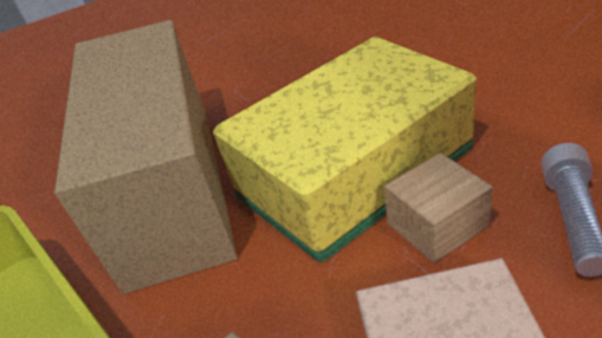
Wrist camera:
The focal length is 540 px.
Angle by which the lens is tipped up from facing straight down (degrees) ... 52°
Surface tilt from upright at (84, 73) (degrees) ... 90°
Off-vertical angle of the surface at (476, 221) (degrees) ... 0°
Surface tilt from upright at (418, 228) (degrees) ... 0°
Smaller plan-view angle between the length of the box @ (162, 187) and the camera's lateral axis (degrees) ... 76°
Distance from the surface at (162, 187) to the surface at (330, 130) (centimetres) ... 6.8 centimeters
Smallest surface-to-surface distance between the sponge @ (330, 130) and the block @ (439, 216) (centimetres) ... 0.4 centimeters
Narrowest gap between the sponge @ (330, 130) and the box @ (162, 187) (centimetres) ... 0.6 centimeters
